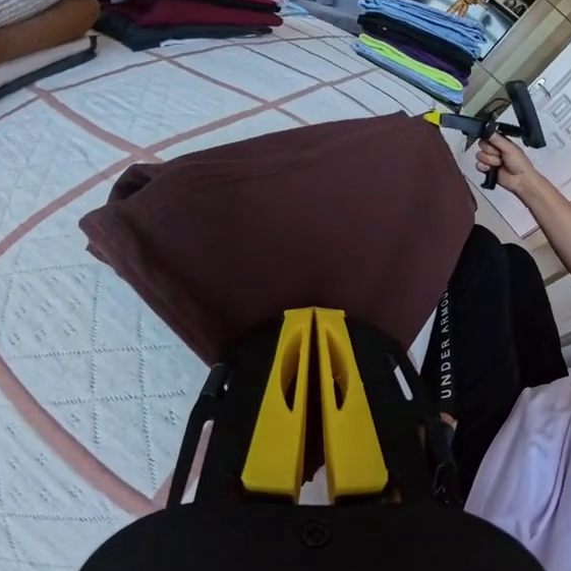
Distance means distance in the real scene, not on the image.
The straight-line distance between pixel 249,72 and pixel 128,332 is 46.4 cm.
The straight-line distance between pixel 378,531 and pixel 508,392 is 41.9 cm.
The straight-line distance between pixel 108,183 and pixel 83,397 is 17.8 cm.
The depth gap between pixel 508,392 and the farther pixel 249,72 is 10.1 cm.
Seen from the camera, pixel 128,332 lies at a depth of 16.4 cm.
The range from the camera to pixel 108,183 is 21.7 cm.
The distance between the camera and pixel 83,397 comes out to 13.5 cm.
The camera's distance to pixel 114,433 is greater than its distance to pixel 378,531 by 9.1 cm.
